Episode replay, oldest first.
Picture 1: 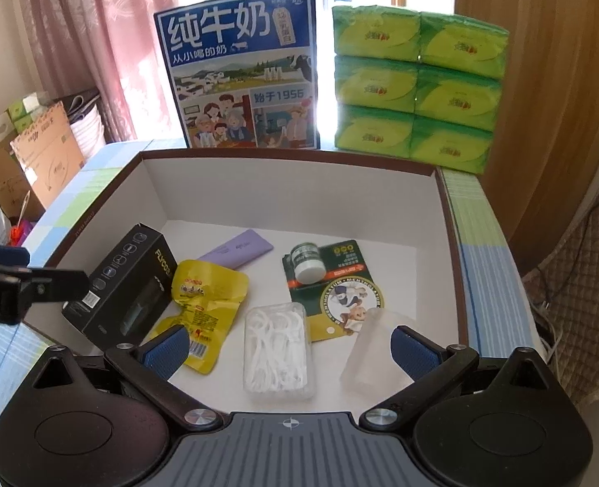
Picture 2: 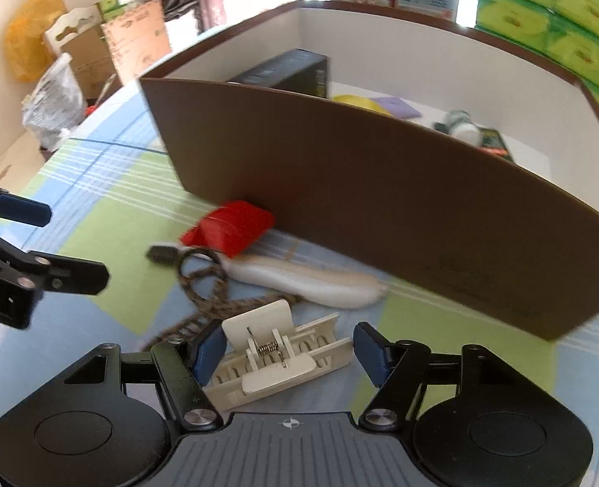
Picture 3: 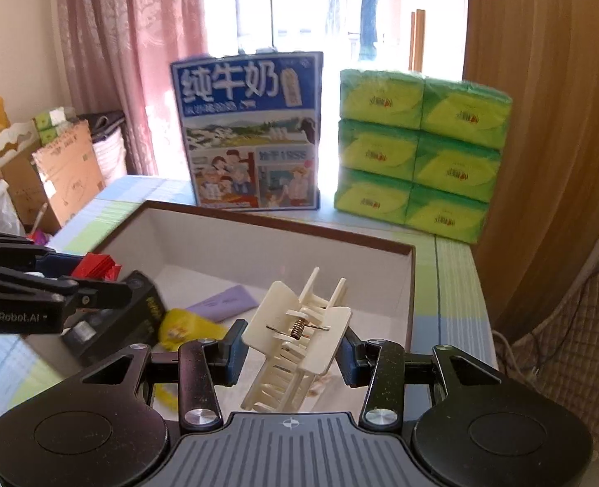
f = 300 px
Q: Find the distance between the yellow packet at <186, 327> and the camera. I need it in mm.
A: Looks like 323 mm.
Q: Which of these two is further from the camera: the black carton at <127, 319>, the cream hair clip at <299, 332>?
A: It would be the black carton.
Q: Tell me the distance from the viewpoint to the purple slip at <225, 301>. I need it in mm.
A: 377 mm, roughly.
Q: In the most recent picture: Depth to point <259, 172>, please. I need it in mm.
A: Somewhere near 502 mm.
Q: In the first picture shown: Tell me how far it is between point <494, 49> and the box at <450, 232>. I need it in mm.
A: Approximately 322 mm.
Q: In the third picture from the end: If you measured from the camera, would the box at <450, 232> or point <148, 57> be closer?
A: It looks like the box at <450, 232> is nearer.
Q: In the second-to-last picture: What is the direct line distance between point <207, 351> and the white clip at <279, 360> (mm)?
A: Roughly 44 mm.
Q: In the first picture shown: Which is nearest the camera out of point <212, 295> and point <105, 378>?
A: It looks like point <105, 378> is nearer.
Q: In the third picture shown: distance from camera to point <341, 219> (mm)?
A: The camera is 532 mm from point <341, 219>.
